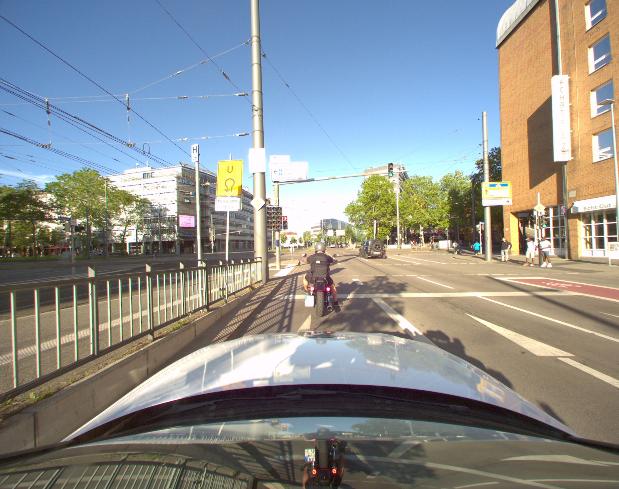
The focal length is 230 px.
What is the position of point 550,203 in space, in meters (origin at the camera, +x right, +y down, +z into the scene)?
(17.70, -2.91, 17.31)

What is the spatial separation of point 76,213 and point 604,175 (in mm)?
75932

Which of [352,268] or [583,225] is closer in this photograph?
[352,268]

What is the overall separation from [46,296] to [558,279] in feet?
45.9

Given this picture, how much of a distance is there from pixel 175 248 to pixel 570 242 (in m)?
74.5

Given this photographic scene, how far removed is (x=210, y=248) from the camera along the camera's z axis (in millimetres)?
75713

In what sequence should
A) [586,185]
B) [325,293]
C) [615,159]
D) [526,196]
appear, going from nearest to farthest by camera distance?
1. [325,293]
2. [615,159]
3. [586,185]
4. [526,196]

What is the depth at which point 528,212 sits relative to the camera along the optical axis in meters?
21.1

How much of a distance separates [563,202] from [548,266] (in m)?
6.66

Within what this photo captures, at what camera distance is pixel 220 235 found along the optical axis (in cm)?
7740

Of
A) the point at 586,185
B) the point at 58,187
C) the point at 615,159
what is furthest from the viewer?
the point at 58,187

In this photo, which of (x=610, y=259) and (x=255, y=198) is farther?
(x=610, y=259)

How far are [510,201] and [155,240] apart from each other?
3058 inches

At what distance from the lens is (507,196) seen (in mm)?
17859

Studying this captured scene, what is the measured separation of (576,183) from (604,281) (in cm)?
1084

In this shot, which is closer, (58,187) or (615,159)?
(615,159)

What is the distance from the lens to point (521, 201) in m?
19.7

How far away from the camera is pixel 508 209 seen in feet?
69.2

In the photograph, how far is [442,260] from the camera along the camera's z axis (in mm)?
19604

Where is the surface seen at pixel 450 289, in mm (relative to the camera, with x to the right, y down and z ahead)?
(4429, 1490, 7531)

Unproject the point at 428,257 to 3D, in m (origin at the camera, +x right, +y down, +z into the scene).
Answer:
(11.63, 1.43, 23.58)

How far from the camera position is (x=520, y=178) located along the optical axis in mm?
19719

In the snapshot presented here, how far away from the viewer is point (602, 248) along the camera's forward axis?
46.9 ft
